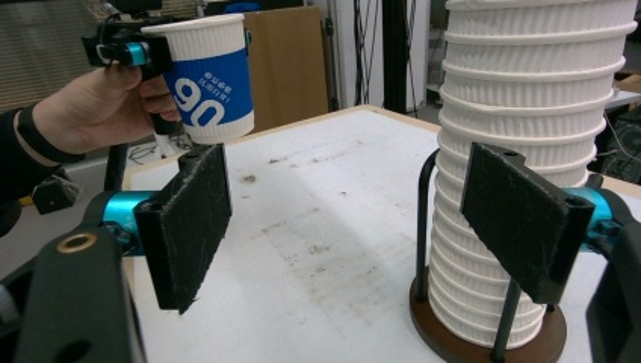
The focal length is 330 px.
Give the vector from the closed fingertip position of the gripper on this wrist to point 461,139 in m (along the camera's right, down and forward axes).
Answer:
(0.066, -0.030, 0.060)

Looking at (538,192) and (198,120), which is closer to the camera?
(538,192)

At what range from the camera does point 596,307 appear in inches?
2.79

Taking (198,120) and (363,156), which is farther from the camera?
(363,156)

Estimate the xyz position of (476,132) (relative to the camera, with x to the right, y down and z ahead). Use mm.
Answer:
(78, -25, 161)

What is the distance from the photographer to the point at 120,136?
34.0cm

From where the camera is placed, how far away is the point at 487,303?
19.9 cm

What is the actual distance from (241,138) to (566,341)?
0.603 meters

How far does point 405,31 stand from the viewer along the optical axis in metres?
1.504

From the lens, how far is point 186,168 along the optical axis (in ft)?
0.291

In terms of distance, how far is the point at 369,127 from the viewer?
66.6 centimetres

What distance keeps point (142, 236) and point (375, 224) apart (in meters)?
0.319

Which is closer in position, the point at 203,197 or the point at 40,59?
the point at 203,197

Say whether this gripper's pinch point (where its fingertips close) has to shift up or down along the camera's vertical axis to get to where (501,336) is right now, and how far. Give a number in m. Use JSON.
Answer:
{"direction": "down", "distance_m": 0.085}

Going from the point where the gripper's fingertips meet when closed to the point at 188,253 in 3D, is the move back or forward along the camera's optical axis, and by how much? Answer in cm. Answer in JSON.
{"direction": "back", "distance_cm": 3.1}

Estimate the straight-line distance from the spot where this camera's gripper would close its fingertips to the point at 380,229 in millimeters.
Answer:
261

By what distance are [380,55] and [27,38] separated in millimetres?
2215

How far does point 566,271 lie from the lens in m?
0.075

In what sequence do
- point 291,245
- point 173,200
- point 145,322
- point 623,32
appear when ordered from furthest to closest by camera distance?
point 291,245, point 145,322, point 623,32, point 173,200

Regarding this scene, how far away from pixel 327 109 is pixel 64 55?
6.017ft

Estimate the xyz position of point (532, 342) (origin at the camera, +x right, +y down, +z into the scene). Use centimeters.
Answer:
(14.2, 10.7, 21.6)

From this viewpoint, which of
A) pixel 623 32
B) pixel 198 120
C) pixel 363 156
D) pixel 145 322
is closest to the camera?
pixel 623 32

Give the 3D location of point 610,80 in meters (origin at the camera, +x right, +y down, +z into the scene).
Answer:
(0.127, -0.044, 0.143)

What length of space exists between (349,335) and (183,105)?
0.218 m

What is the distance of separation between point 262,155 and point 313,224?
0.248 meters

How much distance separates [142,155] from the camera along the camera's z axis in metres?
2.233

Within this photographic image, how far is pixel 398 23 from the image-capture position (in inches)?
57.80
